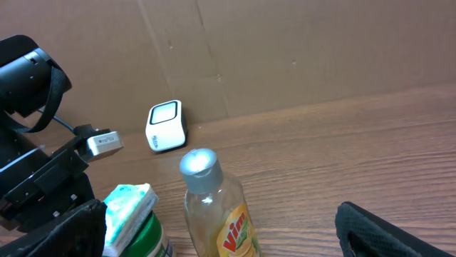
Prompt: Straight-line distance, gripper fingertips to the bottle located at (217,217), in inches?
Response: 3.9 inches.

